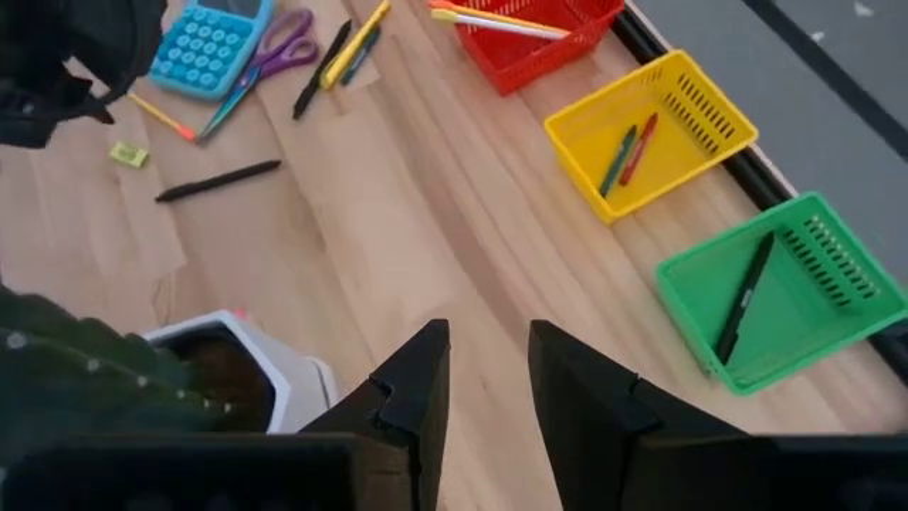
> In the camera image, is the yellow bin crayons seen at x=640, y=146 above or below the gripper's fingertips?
above
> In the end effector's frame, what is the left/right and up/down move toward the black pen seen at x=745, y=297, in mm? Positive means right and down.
(247, 117)
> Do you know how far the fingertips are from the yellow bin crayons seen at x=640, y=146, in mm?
412
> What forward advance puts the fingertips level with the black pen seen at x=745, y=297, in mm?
268
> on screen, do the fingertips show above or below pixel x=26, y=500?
above
